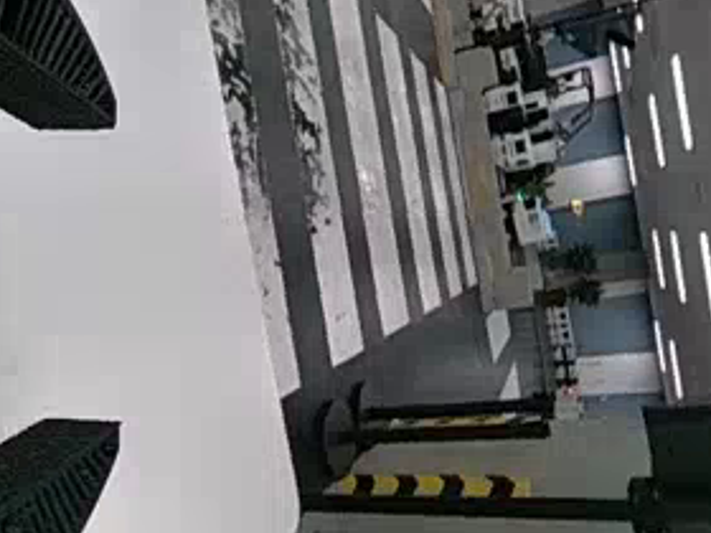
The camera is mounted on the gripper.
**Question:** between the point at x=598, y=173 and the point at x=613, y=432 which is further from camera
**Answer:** the point at x=598, y=173

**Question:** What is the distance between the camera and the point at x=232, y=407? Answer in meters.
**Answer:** about 0.5 m

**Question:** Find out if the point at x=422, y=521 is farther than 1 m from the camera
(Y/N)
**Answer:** Y

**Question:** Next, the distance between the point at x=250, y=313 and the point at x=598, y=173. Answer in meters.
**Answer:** about 15.1 m

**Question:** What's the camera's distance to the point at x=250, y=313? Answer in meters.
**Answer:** about 0.6 m

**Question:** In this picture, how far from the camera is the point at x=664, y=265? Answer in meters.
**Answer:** about 11.1 m

